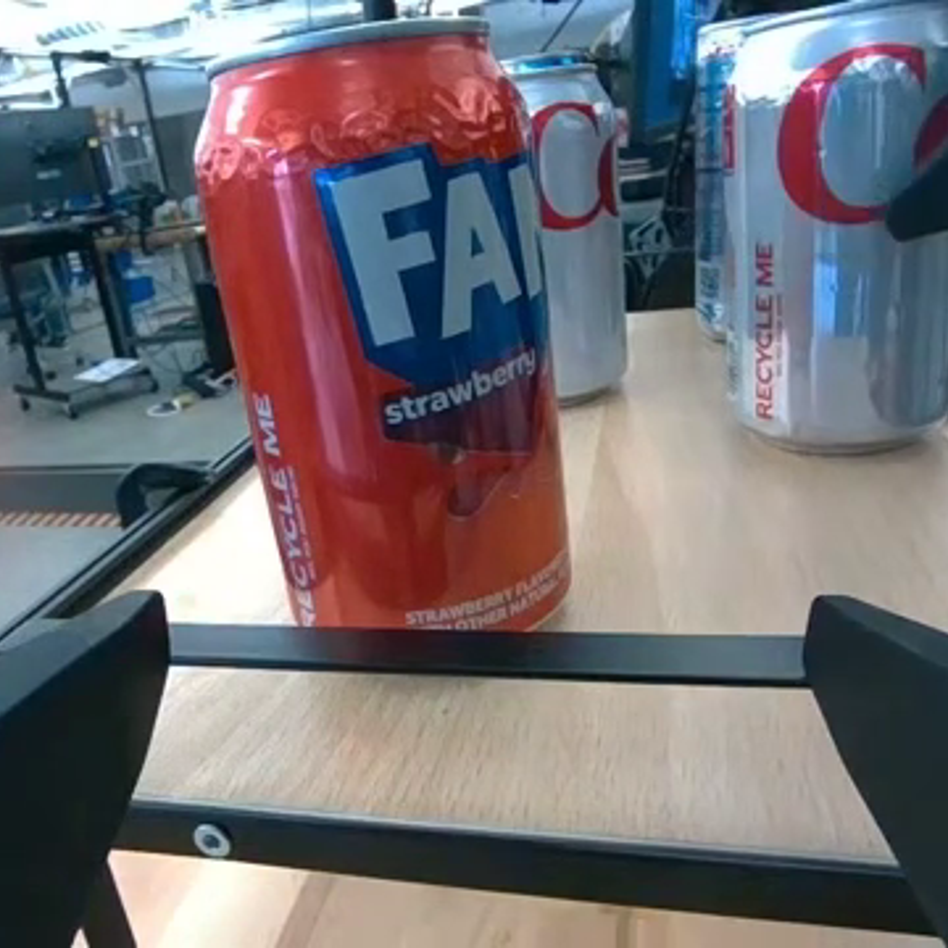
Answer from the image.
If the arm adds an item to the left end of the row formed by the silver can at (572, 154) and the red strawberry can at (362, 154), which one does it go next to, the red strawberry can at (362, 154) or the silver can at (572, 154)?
The red strawberry can.
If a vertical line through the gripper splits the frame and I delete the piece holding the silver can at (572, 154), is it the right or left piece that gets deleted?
Right.
